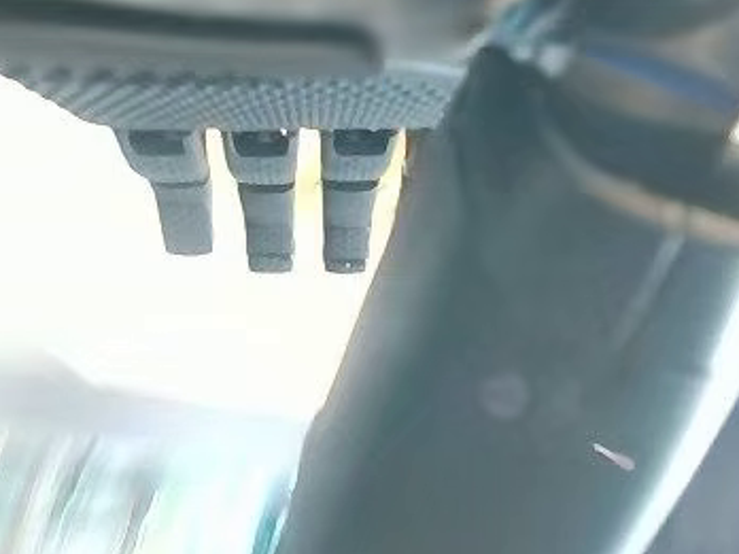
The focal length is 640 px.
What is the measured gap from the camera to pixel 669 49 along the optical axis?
58 mm

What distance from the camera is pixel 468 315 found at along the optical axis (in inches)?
2.40

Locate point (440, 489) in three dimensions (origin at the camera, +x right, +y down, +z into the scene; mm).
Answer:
(7, 22, 67)

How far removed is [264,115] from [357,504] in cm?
4.9

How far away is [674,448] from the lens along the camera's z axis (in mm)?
63

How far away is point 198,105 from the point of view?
3.10 inches

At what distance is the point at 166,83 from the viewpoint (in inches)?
2.79

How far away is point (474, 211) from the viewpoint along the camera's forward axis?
0.200 ft

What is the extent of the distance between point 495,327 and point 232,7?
3.7 cm

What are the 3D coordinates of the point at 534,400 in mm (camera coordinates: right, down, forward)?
(16, 12, 63)

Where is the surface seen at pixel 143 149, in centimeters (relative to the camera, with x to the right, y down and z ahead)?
(-3.8, -2.1, 10.9)

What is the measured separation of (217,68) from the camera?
0.067 meters

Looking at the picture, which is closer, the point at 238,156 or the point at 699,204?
the point at 699,204

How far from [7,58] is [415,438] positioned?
54 millimetres

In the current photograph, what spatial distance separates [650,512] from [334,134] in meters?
0.074

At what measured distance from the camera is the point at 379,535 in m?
0.069

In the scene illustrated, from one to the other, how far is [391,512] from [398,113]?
0.048 meters

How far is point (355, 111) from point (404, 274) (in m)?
0.028

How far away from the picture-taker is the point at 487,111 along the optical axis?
6.3 centimetres

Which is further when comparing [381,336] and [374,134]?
[374,134]

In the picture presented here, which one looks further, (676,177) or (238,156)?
(238,156)
